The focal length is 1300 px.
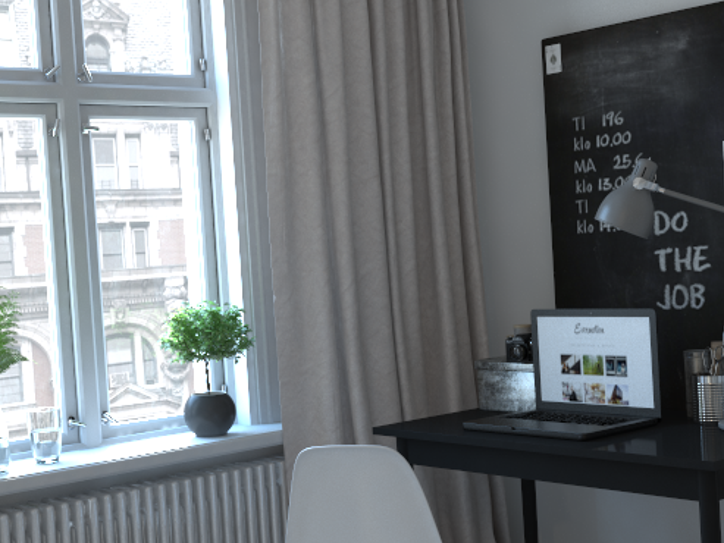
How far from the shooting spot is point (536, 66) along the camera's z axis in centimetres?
425

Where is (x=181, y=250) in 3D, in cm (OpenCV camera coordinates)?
(-56, -7, 404)

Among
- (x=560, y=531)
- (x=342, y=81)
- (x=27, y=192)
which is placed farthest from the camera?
(x=560, y=531)

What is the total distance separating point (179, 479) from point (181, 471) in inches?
5.5

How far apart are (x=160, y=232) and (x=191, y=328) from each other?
0.35m

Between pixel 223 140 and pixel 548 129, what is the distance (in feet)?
3.38

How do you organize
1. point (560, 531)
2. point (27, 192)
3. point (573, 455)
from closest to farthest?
point (573, 455), point (27, 192), point (560, 531)

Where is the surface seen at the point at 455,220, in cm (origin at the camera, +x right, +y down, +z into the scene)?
(31, -17, 429)

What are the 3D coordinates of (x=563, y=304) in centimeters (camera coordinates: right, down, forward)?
(64, 11, 415)

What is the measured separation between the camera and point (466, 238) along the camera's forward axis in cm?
433

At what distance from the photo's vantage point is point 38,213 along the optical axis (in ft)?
12.2

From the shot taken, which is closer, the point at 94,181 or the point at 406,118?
the point at 94,181

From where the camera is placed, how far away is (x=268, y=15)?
3845 millimetres

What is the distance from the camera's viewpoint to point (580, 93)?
4052mm

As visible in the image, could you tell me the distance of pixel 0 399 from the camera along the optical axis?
11.9ft

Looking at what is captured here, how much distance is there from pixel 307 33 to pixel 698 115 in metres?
1.17

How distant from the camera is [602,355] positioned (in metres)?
3.63

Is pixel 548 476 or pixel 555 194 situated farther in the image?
pixel 555 194

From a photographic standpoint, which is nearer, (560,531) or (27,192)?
(27,192)

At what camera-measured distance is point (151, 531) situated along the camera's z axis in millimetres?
3635

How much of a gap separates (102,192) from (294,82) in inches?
26.0

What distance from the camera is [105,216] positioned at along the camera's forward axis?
3869mm

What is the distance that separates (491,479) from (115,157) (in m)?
1.61
